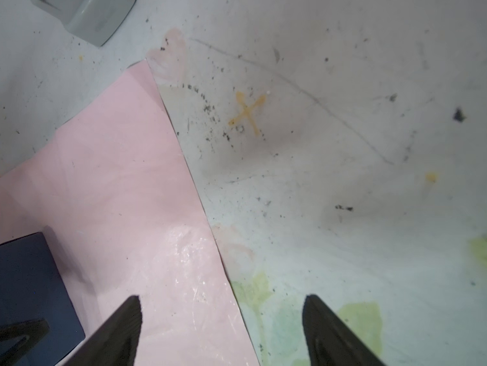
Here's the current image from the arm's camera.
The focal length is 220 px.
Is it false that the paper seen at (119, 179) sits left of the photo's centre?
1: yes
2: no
2

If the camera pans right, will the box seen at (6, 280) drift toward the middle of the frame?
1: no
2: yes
1

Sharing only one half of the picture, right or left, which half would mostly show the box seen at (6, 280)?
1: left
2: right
1

